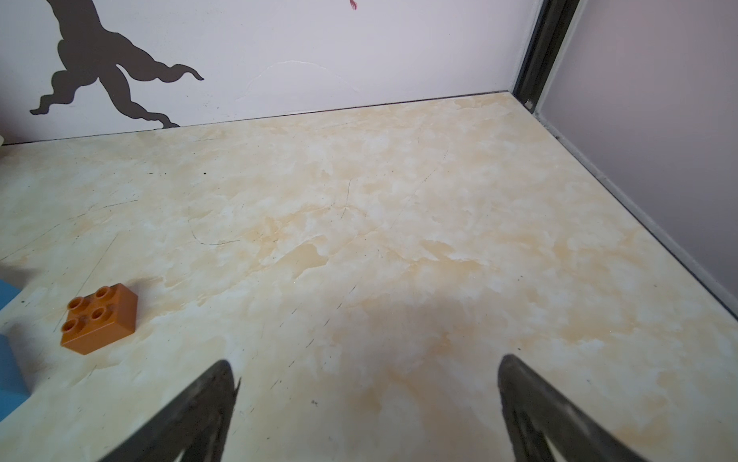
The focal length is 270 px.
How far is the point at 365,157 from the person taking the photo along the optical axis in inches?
12.28

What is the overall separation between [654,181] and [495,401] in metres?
0.27

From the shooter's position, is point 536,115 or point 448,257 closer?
point 448,257

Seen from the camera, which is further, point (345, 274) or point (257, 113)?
point (257, 113)

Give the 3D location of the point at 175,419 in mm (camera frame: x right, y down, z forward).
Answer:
(-50, 45, 70)

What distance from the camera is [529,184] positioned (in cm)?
27.2

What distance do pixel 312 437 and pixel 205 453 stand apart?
89 mm

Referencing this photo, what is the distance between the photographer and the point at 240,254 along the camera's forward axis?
0.23 meters

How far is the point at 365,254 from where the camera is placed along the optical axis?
0.23 metres

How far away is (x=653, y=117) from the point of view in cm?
26.0

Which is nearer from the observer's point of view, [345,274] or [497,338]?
[497,338]

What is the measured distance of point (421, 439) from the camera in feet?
0.50

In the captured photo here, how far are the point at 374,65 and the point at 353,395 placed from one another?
387mm

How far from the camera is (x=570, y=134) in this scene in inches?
13.58

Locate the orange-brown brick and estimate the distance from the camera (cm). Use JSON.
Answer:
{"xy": [100, 318], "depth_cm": 17.9}

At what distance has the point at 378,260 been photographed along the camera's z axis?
22.5 cm

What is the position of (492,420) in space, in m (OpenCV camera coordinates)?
(0.070, 0.099, 0.156)

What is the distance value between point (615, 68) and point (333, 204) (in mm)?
331
